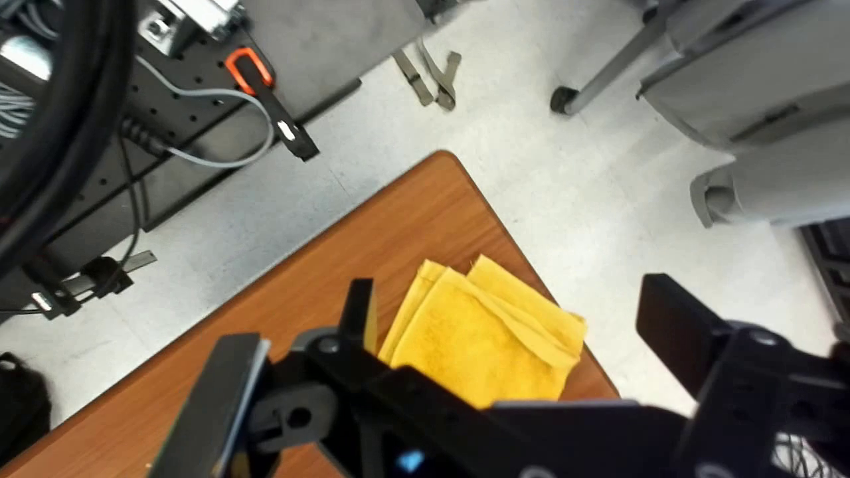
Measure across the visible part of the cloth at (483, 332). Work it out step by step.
Actual size ≈ 17.5 cm
Edge pixels: (406, 296), (568, 373)
Size in the image = √((568 − 406)² + (373 − 296)²) = 179 px
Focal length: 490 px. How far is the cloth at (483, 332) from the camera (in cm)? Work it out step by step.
Distance = focal length × actual size / size in the image = 490 × 17.5 / 179 = 47.9 cm
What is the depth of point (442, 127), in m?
1.23
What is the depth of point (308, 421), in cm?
11.3
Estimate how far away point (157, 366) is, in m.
0.45
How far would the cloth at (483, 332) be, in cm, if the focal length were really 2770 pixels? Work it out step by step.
Distance = focal length × actual size / size in the image = 2770 × 17.5 / 179 = 270.8 cm
